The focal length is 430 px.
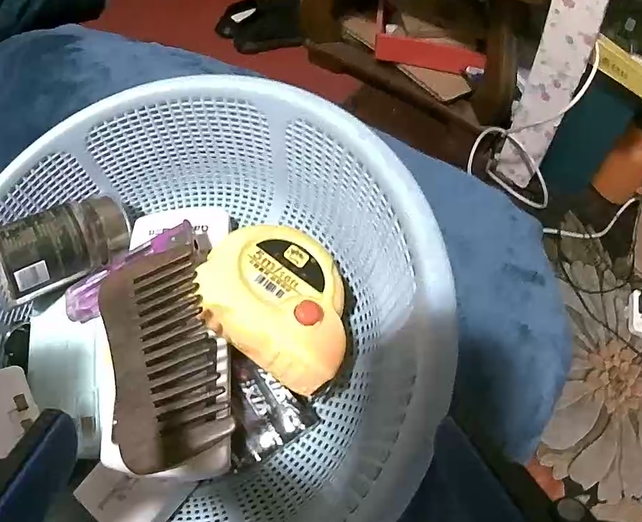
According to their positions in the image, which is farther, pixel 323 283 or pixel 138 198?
pixel 138 198

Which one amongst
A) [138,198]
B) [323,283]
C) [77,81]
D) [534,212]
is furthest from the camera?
[534,212]

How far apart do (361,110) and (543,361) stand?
31.71 inches

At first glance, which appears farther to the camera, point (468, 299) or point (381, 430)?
point (468, 299)

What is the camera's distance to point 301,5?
2.855 ft

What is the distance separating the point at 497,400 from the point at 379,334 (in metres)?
0.10

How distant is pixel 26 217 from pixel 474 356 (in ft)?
0.83

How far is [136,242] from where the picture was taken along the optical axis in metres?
0.21

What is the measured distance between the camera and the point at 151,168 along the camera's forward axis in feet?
0.75

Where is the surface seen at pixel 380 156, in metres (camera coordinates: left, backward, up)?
(-0.023, -0.157, 0.039)

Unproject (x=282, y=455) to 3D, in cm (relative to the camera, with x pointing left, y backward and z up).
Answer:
(1.5, -17.9, -8.8)

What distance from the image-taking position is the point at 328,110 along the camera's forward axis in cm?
17.2

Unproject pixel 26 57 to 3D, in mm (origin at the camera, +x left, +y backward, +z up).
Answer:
(326, -372, 250)

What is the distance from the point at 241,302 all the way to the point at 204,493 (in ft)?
0.31

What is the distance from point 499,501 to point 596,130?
781 millimetres

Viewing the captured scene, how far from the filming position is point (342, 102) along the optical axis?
0.95 meters

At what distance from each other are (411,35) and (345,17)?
0.729 feet

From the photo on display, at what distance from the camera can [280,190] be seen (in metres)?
0.23

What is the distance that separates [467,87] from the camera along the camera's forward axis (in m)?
0.85

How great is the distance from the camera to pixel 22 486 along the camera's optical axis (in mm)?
62

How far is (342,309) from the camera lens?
18.5 cm

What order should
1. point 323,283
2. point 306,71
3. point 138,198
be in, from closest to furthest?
point 323,283 < point 138,198 < point 306,71

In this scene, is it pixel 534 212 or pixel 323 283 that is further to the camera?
pixel 534 212
